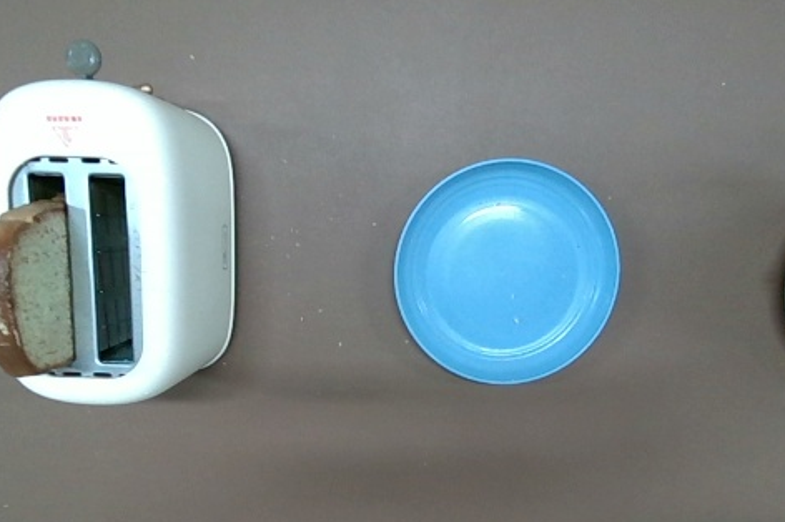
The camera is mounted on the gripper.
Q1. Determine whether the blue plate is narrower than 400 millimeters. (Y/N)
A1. Y

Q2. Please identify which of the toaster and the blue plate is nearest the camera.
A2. The toaster

